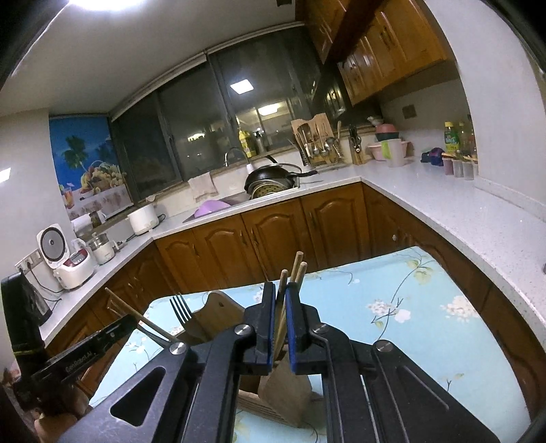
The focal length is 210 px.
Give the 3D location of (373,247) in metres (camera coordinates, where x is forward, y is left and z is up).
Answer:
(1.061, -0.528, -0.079)

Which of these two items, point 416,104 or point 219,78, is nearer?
point 416,104

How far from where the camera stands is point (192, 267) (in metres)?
1.314

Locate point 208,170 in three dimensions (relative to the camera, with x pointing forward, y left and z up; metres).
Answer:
(1.752, 0.614, 0.563)

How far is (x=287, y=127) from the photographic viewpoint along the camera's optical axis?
5.172 feet

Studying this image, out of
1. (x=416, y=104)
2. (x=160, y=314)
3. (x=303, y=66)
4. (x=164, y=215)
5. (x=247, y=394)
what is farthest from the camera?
(x=164, y=215)

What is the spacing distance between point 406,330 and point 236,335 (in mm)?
288

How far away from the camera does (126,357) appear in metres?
0.334

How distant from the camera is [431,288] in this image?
0.956ft

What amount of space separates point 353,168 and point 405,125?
533 millimetres

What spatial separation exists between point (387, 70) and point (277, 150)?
981mm

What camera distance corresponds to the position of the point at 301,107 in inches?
59.18

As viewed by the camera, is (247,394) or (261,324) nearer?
(261,324)

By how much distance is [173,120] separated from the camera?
1561mm

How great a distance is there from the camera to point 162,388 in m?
0.045

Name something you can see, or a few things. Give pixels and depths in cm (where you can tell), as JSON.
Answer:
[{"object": "holder", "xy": [283, 388], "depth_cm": 14.9}, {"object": "fork", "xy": [180, 308]}, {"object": "wooden chopstick", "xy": [282, 286], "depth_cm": 12.3}]

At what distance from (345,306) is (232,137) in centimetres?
166.7

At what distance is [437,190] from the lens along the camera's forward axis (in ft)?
1.772
